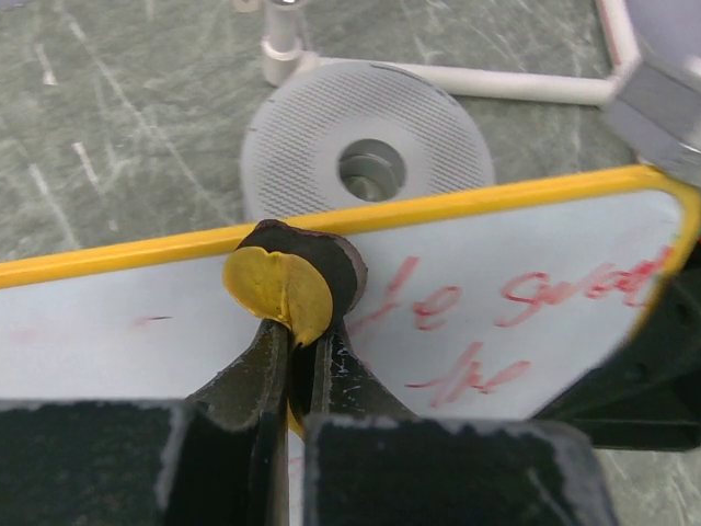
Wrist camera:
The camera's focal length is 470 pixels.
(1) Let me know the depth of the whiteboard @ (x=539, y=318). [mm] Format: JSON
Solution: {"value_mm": 176}
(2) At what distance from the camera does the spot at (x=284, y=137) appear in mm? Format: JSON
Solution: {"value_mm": 363}
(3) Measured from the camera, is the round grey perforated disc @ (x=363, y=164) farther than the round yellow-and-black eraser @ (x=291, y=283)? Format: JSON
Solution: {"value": true}
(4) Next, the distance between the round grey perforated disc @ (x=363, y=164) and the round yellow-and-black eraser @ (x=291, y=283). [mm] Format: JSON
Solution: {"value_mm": 286}
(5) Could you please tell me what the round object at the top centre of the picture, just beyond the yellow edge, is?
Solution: A grey textured disc with a central hole.
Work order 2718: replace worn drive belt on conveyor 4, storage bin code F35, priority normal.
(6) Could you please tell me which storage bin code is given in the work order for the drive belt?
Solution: The storage bin code is F35.
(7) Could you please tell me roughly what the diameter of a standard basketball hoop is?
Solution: About 46 cm (18 inches).
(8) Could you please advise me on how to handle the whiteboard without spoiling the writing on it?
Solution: Hold it by its edges.
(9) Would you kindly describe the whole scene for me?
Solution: A dark gripper holds a small yellow-and-black object over a white board with a yellow border and red handwriting. Behind the board, a grey disc with a hole in its middle and some pale tubing rest on a scuffed grey-green surface.
